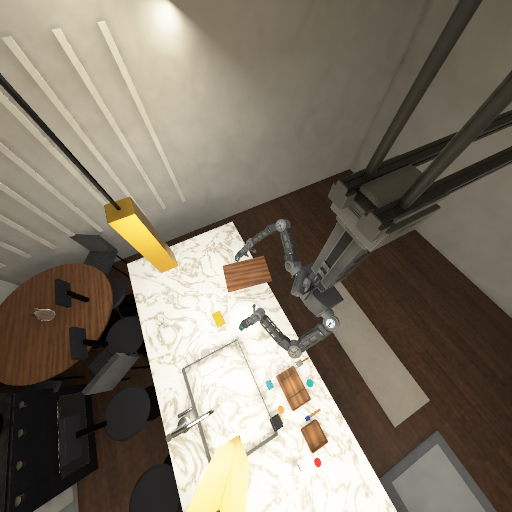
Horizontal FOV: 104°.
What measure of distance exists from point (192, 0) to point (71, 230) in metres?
2.605

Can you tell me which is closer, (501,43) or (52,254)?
(501,43)

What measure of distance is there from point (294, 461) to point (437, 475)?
73.74 inches

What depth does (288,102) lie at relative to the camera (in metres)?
2.446

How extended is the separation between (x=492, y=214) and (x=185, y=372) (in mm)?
3968

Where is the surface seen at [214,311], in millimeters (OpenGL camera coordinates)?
(-399, -533, -1912)

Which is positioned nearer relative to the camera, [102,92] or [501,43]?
[102,92]

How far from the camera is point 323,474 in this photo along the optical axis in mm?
1381

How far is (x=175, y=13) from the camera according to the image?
1.492 meters

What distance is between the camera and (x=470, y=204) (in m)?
2.666

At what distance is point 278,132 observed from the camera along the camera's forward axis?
2.718 meters

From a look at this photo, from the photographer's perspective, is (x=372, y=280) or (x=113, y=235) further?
(x=372, y=280)

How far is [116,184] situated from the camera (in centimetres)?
228.0

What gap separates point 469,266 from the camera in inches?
116.99

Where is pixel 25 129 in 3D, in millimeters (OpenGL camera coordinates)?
(-1865, 1023, -1611)

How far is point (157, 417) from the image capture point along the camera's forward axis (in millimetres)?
2292

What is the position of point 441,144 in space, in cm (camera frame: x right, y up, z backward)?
(63.7, 38.3, -68.4)

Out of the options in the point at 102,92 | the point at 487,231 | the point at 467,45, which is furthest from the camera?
the point at 487,231

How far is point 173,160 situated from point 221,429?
8.811ft

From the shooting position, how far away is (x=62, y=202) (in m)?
2.169

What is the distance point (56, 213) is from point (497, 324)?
5.749 metres

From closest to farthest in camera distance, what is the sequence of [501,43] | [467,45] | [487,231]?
[501,43] < [467,45] < [487,231]

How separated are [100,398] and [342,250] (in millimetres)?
3207
